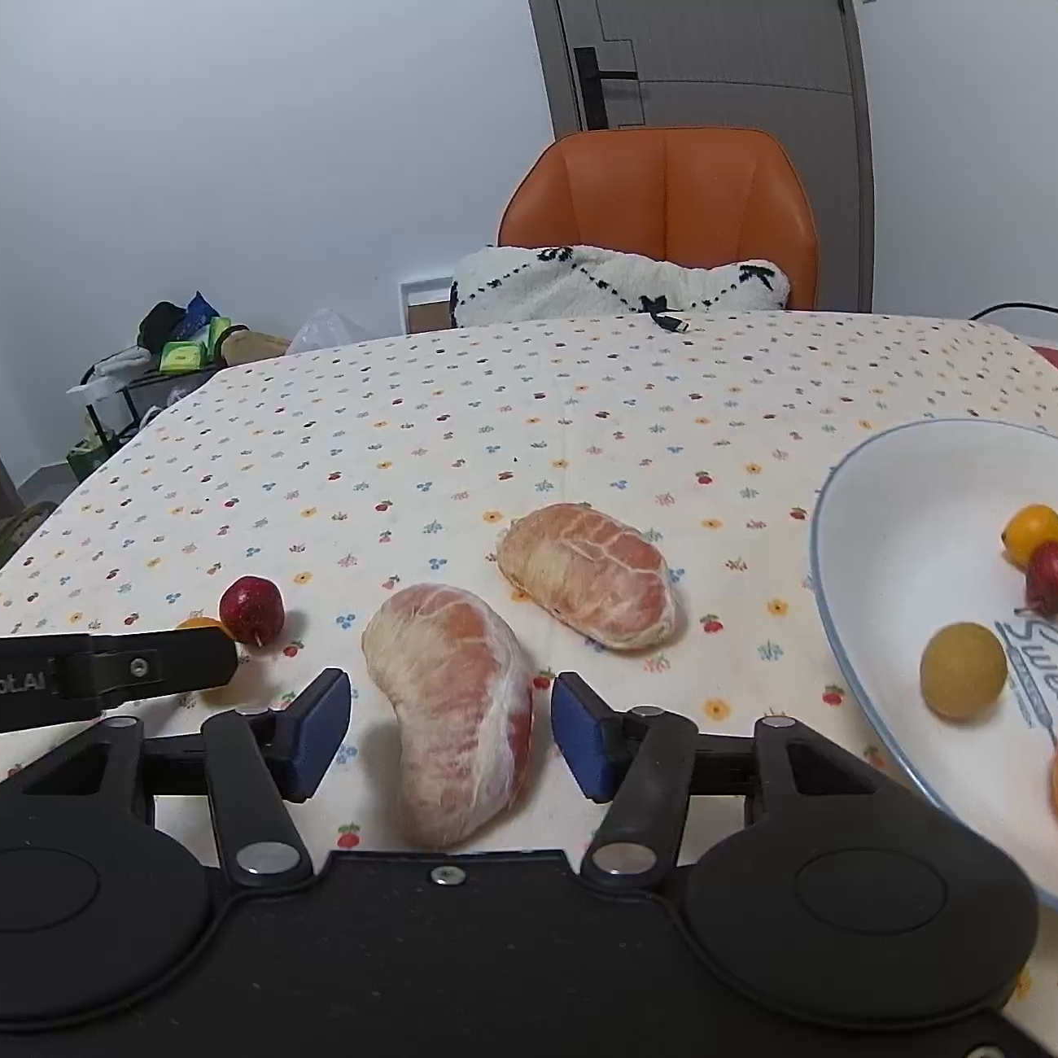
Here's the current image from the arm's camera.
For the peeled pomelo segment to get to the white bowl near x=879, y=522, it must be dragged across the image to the right.
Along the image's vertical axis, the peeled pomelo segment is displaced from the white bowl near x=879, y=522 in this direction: down.
